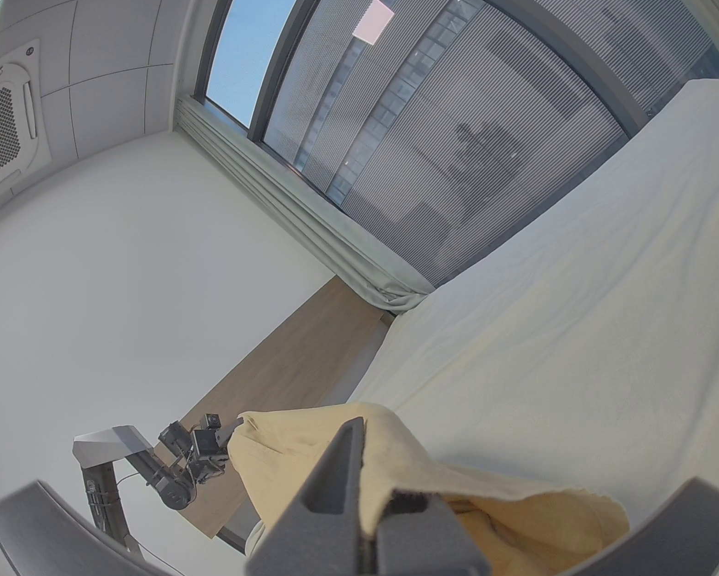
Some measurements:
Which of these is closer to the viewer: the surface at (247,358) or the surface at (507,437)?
surface at (507,437)

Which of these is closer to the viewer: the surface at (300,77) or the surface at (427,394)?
surface at (427,394)

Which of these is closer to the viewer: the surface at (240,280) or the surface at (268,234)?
surface at (240,280)

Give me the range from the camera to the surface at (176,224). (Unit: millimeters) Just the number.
1222

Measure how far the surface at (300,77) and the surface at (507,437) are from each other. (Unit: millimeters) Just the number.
1760

